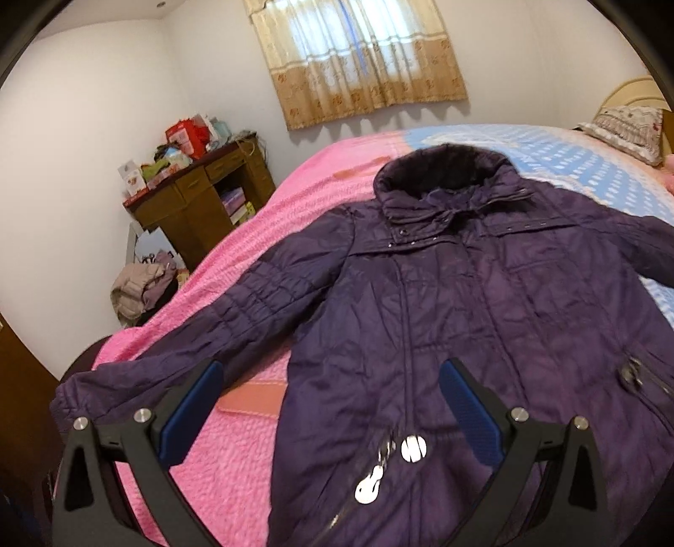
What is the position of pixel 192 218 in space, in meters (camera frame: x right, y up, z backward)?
(-0.817, 0.404, -1.354)

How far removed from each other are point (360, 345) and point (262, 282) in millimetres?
141

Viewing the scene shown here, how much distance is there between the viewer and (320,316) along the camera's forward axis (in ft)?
0.827

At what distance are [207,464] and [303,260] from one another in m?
0.249

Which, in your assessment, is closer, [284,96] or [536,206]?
[536,206]

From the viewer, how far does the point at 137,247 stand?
4.592 ft

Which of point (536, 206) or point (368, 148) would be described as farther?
point (368, 148)

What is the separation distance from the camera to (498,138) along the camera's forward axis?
2.227 ft

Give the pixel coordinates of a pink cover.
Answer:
(236,269)

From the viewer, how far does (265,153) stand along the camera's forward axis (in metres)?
2.093

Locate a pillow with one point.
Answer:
(627,126)

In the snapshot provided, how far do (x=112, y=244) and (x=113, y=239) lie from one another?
3.3cm

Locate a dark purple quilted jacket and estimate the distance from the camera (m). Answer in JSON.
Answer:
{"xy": [442, 303], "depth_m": 0.224}

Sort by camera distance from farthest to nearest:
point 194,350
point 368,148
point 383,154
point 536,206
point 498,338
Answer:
point 368,148
point 383,154
point 536,206
point 194,350
point 498,338

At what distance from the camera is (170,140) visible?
156.5cm

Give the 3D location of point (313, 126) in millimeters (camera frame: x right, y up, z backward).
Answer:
(-135, 1342, -1862)

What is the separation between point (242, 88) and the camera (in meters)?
1.666

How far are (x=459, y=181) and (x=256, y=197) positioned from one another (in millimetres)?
1913

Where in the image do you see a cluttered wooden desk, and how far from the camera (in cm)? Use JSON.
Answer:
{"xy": [202, 198], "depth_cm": 140.7}

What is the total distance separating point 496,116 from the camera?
4.634 ft

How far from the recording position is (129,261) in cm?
135.6
